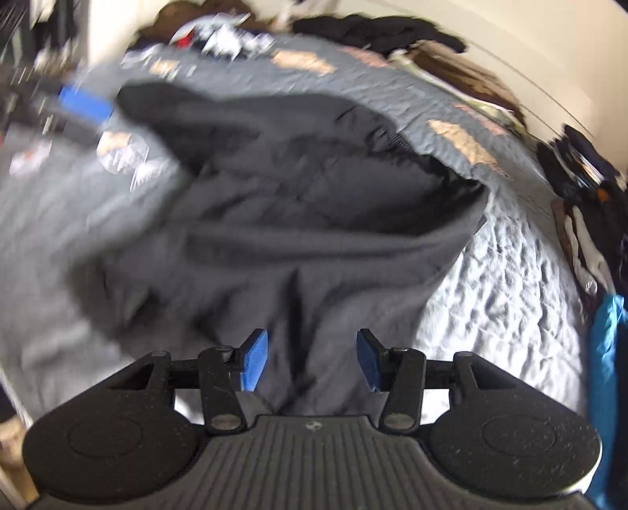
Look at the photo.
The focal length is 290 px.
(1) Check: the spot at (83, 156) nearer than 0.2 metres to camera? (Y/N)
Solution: N
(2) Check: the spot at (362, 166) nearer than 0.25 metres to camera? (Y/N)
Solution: N
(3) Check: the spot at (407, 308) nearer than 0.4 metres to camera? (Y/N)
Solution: Y
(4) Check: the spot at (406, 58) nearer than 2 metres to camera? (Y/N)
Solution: Y
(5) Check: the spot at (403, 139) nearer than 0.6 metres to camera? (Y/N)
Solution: Y
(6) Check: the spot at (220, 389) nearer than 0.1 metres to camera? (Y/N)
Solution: Y
